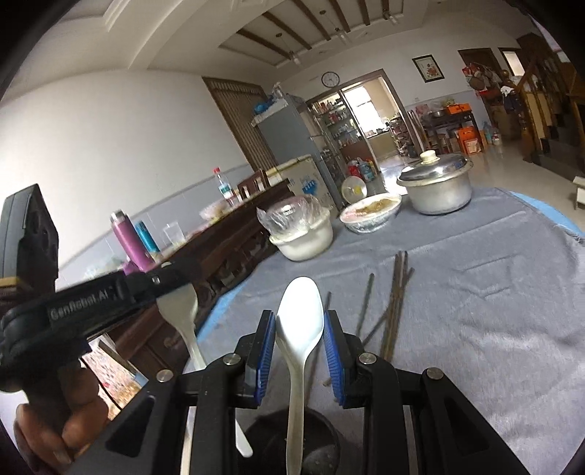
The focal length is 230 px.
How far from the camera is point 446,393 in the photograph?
5.4 centimetres

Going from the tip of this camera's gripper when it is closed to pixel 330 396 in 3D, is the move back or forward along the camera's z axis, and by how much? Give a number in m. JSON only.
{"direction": "forward", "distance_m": 0.095}

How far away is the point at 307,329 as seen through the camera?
4.75 inches

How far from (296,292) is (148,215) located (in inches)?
65.71

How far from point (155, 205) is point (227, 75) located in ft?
8.289

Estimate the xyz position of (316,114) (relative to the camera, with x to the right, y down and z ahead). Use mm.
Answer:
(398, -2907, 3877)

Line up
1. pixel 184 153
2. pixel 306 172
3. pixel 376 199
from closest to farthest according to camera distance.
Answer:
pixel 376 199 → pixel 184 153 → pixel 306 172

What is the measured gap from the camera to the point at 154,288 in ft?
0.369

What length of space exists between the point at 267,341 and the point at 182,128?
237.6 centimetres

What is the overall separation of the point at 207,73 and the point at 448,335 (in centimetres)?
346.7

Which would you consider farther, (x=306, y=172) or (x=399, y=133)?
(x=399, y=133)

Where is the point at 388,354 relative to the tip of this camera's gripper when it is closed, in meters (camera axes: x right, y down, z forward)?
(0.109, 0.080, 0.107)

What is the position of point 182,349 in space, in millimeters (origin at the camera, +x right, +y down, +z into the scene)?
(-283, 228, 474)

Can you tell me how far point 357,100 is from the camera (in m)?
3.750

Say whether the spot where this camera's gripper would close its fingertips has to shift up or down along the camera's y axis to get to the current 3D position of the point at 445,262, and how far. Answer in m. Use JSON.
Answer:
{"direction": "up", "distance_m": 0.028}

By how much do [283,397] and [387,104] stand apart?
509.6cm

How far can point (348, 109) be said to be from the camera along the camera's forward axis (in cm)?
381.1

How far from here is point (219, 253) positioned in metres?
0.640

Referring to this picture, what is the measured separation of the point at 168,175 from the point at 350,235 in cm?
166.9

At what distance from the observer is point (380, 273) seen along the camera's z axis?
390 mm

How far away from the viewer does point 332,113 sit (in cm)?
395.8

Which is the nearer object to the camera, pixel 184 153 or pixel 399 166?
pixel 184 153

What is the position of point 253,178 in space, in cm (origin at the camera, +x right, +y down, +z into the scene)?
(-30.7, -56.9, 153.6)

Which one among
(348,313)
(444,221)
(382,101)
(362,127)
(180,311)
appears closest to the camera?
(180,311)

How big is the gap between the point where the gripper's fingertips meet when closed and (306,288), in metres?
0.019

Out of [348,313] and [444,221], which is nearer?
[348,313]

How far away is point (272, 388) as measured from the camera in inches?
10.71
